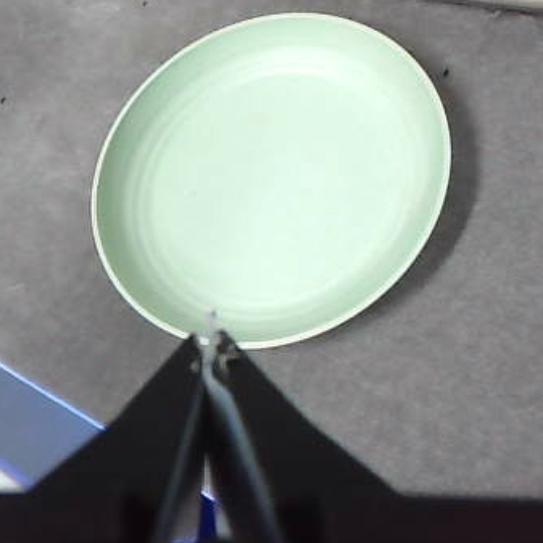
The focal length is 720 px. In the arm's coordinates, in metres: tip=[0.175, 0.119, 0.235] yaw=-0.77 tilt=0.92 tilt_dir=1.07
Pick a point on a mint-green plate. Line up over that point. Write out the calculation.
Mint-green plate: at (269, 186)
Where the gripper would land: (371, 507)
Error right in the picture ~ -0.038 m
Error up in the picture ~ 0.164 m
Picture right, in the arm's axes = (cos(yaw), sin(yaw)) = (cos(-0.77), sin(-0.77)) = (0.718, -0.696)
Picture up, in the arm's axes = (-sin(yaw), cos(yaw)) = (0.696, 0.718)
Move = error right * picture right + error up * picture up = -0.038 * (0.718, -0.696) + 0.164 * (0.696, 0.718) = (0.087, 0.144) m
Goal = tip + move = (0.175, 0.119) + (0.087, 0.144) = (0.262, 0.263) m
Length of the move = sqrt(0.087**2 + 0.144**2) = 0.168 m
Already lined up (within 0.02 m)? 0.168 >= 0.02, so no
